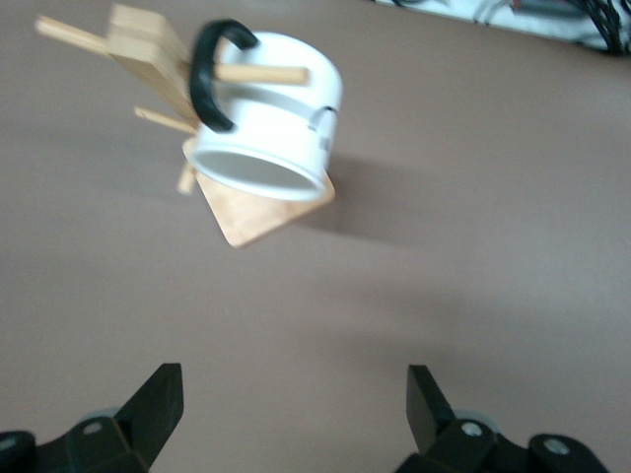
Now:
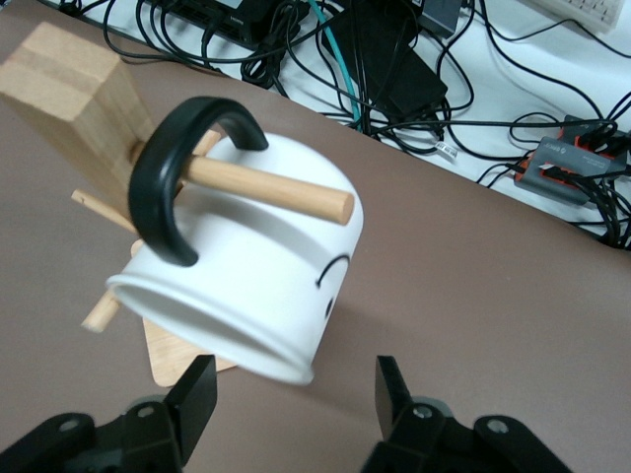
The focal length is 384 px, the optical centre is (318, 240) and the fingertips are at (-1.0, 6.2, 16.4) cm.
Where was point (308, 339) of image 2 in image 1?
[315, 164]
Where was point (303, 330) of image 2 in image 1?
[311, 159]
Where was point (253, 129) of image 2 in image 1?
[247, 36]
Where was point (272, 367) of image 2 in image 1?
[301, 193]
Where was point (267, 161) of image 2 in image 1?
[260, 53]
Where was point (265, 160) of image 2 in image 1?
[258, 53]
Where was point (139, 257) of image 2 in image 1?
[203, 132]
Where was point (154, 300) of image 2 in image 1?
[219, 162]
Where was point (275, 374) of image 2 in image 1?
[303, 198]
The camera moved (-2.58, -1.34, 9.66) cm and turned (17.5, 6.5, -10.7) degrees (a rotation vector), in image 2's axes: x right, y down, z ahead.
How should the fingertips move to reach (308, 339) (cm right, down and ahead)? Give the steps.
Match in image 1: (315, 164)
Lens distortion: small
With the camera's turn undone = (315, 164) rotated by (-17.5, -6.5, 10.7) degrees = (275, 278)
Shift in y = 278 - 339 = -61 px
Pixels from centre = 278 - 240 = 38 px
Depth = (focal length · move down - pixels from centre · move ahead) / shift = (384 · (-1.34) - 38 · 9.66) / (-61) = (-514.56 - 367.08) / (-61) = -881.64 / (-61) = 14.5 cm
Right of the camera = (x - centre x) · depth / focal length = (308 - 318) · 14.5 / 384 = -0.4 cm
Down from the camera = (y - centre y) · depth / focal length = (339 - 240) · 14.5 / 384 = 3.7 cm
Offset = (right, down, depth) - fingertips = (-0.4, 3.7, 14.5) - (-1.0, 6.2, 16.4) = (0.6, -2.5, -1.9) cm
Between the fingers? no
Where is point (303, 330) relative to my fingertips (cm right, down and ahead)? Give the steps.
Match in image 1: (311, 159)
Lens distortion: small
With the camera's turn undone = (311, 159) rotated by (-17.5, -6.5, 10.7) degrees = (272, 273)
Shift in y = 273 - 330 = -57 px
Pixels from centre = 273 - 240 = 33 px
Depth = (focal length · move down - pixels from centre · move ahead) / shift = (384 · (-1.34) - 33 · 9.66) / (-57) = (-514.56 - 318.78) / (-57) = -833.34 / (-57) = 14.6 cm
Right of the camera = (x - centre x) · depth / focal length = (303 - 318) · 14.6 / 384 = -0.6 cm
Down from the camera = (y - centre y) · depth / focal length = (330 - 240) · 14.6 / 384 = 3.4 cm
Offset = (right, down, depth) - fingertips = (-0.6, 3.4, 14.6) - (-1.0, 6.2, 16.4) = (0.4, -2.8, -1.8) cm
Between the fingers? no
